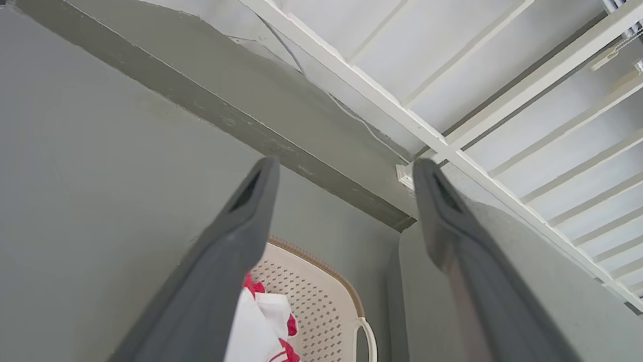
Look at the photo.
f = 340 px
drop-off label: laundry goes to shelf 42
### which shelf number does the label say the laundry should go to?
the label says shelf 42.

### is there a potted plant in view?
no, there's no potted plant in view.

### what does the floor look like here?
it's a plain, smooth grey floor.

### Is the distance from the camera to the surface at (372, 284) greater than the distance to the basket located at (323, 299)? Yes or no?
yes

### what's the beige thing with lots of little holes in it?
a laundry basket

